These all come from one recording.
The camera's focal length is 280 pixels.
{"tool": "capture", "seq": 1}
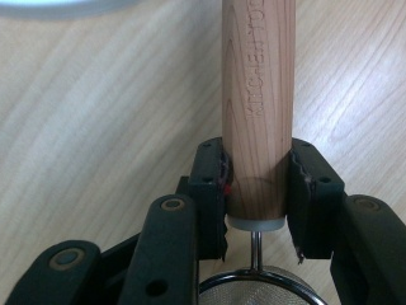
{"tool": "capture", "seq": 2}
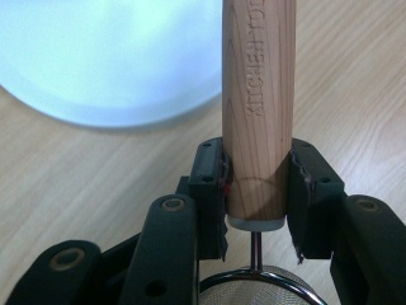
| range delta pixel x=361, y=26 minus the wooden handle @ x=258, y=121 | 10 cm. |
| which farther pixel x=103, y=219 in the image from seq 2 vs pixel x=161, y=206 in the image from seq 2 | Pixel x=103, y=219 in the image from seq 2. |
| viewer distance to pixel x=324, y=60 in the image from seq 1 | 13 cm. |
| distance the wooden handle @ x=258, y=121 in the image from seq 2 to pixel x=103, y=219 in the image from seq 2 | 13 cm. |
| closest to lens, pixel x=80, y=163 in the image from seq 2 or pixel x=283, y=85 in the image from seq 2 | Pixel x=283, y=85 in the image from seq 2. |
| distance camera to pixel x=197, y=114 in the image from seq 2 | 18 cm. |
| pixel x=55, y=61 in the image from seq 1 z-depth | 13 cm. |
